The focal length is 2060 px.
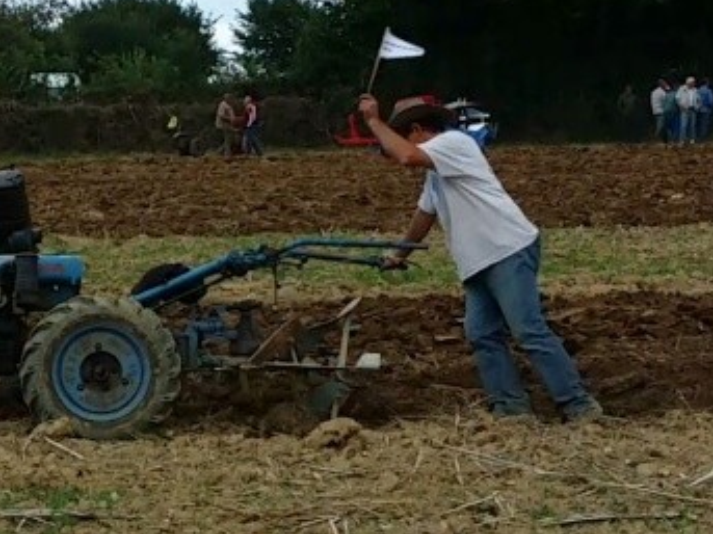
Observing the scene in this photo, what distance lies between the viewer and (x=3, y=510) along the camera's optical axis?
7.57 metres

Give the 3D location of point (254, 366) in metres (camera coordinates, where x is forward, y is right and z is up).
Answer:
(9.56, -0.47, -0.46)

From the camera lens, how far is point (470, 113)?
13064mm

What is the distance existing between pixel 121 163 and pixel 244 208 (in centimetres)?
1429

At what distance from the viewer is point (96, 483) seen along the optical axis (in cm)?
817

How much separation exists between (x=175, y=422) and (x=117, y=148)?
1523 inches

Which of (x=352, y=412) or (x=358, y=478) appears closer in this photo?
(x=358, y=478)

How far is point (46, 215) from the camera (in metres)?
23.2

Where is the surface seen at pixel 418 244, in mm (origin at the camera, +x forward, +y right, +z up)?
(9890, 293, 108)

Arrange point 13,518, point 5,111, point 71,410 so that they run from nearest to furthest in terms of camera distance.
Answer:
point 13,518 → point 71,410 → point 5,111

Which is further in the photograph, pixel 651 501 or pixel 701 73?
pixel 701 73

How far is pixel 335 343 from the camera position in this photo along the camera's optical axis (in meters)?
11.6

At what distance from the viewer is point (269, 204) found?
23728mm

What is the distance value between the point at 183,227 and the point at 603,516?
14201 millimetres

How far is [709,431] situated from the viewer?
9411 millimetres

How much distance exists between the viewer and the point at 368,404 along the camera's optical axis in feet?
32.6

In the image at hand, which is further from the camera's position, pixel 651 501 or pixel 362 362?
pixel 362 362

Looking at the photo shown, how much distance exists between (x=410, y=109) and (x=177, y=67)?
4665 centimetres

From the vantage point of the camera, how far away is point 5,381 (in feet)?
31.5

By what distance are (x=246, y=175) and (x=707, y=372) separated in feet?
66.3

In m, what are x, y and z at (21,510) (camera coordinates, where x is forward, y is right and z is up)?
(7.55, -1.24, -0.90)

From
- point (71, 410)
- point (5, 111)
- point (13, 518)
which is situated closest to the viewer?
point (13, 518)

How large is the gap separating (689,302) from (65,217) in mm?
10773
